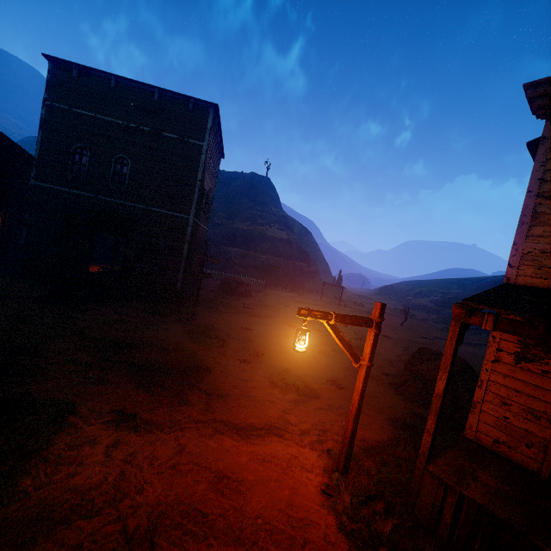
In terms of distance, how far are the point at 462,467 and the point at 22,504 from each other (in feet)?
21.4

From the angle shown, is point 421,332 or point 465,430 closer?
point 465,430

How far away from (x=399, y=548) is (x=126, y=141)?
58.5 feet

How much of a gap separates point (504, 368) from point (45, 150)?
19922 millimetres

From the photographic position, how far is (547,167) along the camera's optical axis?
5266mm

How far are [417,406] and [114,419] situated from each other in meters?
8.76

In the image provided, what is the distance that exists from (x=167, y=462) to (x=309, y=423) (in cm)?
342

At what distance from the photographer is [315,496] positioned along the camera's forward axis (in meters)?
4.65

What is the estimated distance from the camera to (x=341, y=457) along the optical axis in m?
5.15

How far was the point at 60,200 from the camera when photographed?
14.2 m

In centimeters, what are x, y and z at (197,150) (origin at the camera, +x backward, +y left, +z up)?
(-1494, 422, 679)

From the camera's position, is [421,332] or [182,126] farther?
[421,332]

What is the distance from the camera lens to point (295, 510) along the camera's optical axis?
14.2ft

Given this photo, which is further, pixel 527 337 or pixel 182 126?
pixel 182 126

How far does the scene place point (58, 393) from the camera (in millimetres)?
5883

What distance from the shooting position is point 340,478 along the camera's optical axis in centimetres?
478

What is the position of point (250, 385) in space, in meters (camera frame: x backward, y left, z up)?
(-8.10, 0.72, -3.23)

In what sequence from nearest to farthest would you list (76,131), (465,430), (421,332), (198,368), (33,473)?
(33,473) < (465,430) < (198,368) < (76,131) < (421,332)

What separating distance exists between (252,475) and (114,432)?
8.81ft

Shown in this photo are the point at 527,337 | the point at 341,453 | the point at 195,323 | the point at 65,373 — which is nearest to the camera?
the point at 527,337

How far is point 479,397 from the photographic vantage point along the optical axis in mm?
5605

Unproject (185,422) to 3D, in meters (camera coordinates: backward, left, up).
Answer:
(-5.86, 1.91, -3.12)

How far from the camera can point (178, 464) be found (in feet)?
15.5
